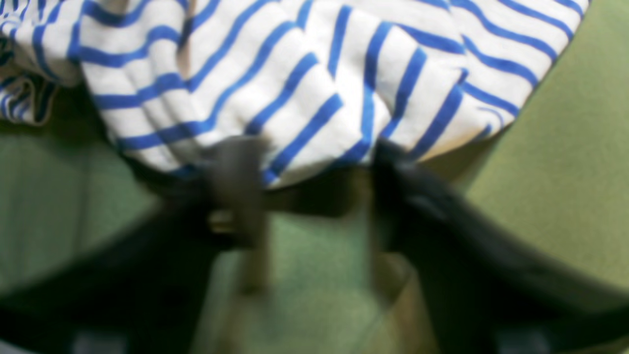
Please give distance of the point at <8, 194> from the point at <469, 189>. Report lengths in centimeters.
That's roughly 25.7 centimeters.
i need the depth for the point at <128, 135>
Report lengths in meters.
0.116 meters from the camera.
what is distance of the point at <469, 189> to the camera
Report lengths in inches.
4.8 inches, roughly.
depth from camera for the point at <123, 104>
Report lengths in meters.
0.115 meters or so.
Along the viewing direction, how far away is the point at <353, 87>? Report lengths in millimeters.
About 112 millimeters from the camera.
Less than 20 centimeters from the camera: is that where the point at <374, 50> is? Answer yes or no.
Yes
